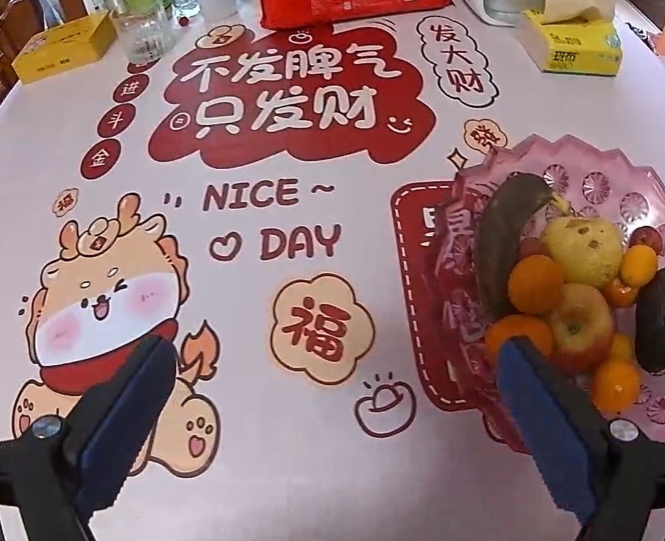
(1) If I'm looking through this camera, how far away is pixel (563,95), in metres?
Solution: About 0.442 metres.
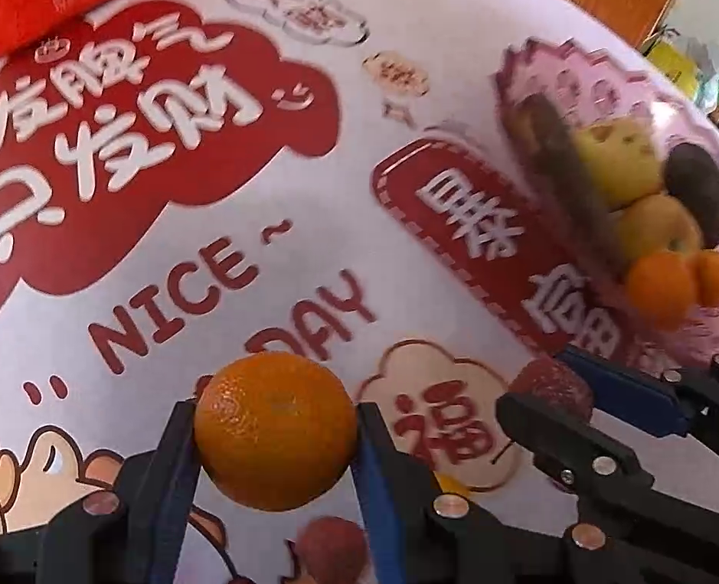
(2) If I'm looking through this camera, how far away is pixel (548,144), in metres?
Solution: About 0.242 metres.
